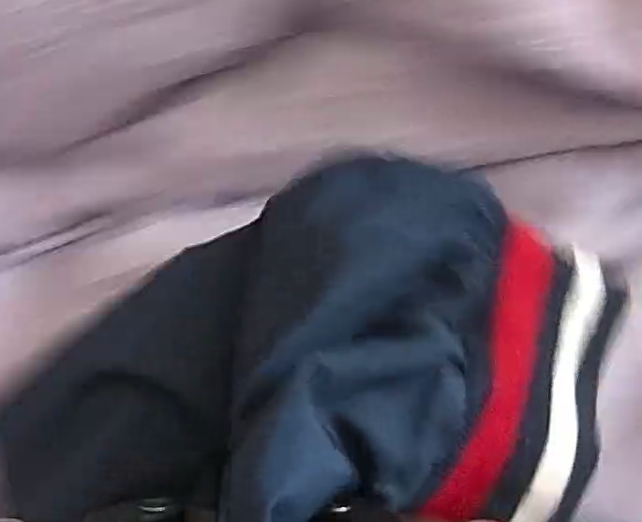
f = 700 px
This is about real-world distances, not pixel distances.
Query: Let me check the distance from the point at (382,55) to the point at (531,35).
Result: Just about 1.8 inches.
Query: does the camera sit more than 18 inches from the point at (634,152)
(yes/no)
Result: no
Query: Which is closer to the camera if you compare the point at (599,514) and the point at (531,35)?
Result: I'd say the point at (599,514).
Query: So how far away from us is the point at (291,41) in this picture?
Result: Depth: 8.2 inches.
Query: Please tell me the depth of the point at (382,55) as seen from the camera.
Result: Its depth is about 8.1 inches.
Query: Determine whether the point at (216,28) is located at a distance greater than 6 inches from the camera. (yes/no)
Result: yes
